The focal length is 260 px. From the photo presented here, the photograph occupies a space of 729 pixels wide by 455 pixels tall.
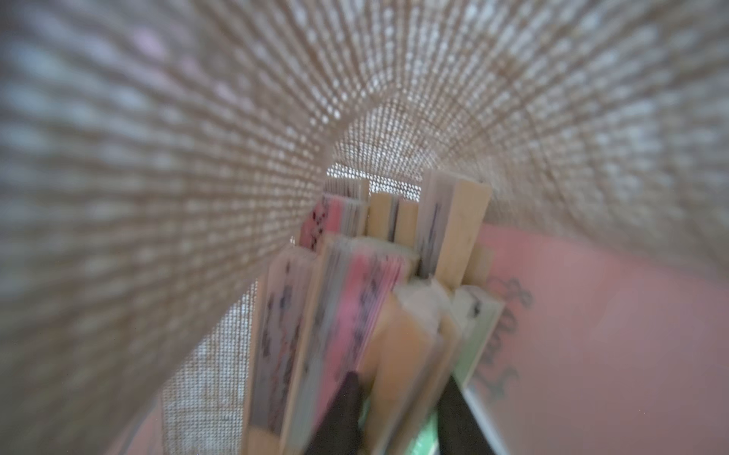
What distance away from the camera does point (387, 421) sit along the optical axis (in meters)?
0.074

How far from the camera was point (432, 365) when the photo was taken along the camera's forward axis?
7.0cm

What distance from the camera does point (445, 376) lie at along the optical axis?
7.2cm

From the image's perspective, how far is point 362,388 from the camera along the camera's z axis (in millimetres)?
83

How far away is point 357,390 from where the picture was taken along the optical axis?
0.262 feet

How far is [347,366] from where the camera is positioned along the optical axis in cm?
10.2

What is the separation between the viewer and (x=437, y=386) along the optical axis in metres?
0.072

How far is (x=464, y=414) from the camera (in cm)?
6.8

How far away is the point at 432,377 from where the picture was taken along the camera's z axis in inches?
2.84
